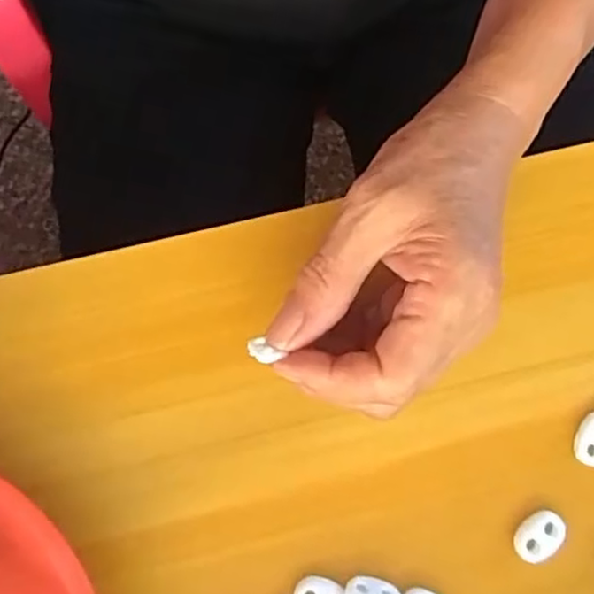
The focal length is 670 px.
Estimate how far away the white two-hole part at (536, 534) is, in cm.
27.8
